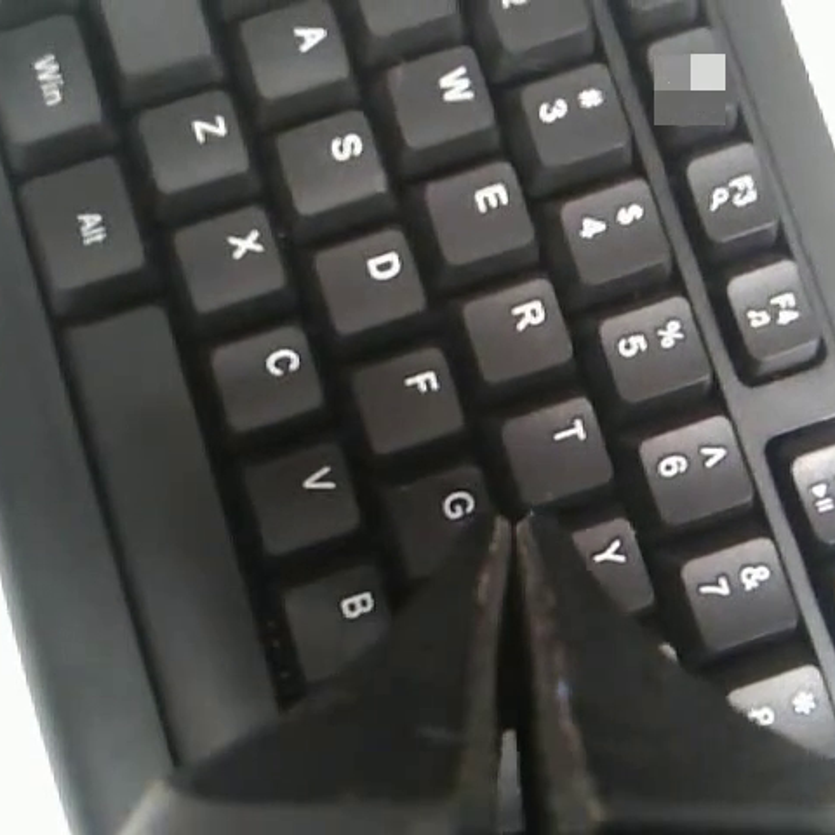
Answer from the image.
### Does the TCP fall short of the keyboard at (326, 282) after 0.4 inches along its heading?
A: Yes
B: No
A: Yes

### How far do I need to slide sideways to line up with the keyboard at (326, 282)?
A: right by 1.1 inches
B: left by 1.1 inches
B: left by 1.1 inches

